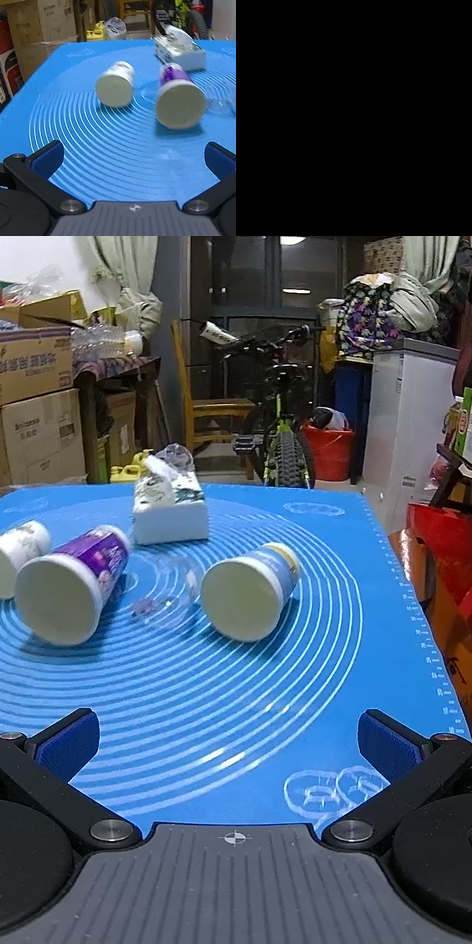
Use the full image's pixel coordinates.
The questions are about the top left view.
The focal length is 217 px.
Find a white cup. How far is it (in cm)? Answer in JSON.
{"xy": [114, 87], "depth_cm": 37.2}
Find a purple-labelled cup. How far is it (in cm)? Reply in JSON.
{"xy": [178, 101], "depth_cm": 31.3}
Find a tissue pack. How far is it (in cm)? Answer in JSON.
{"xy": [178, 51], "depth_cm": 47.8}
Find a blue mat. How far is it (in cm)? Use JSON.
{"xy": [123, 157], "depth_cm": 29.1}
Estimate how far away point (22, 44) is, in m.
1.078
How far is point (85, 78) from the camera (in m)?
0.495
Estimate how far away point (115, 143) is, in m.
0.315
